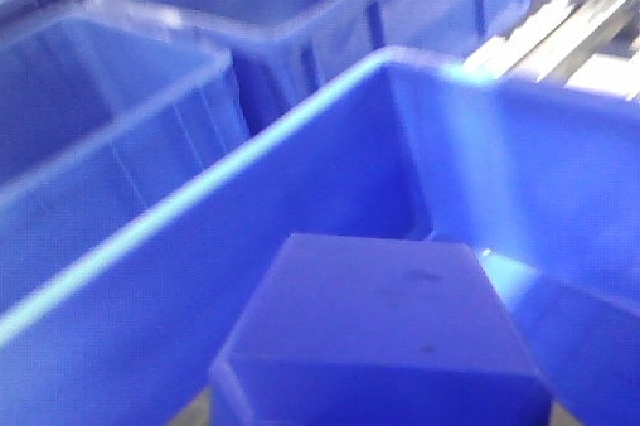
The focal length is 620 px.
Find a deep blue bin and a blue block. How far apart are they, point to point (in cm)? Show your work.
Deep blue bin: at (624, 214), depth ~ 41.9 cm
Blue block: at (374, 372), depth ~ 8.5 cm
Offset in the image plane ~ 17.4 cm
Depth offset = 41.9 - 8.5 = 33.4 cm
Total distance = sqrt(offset in the image plane**2 + depth offset**2) = sqrt(17.4**2 + 33.4**2) = 37.7 cm
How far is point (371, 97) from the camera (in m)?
0.479
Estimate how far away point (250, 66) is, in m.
0.585
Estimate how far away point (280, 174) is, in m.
0.438
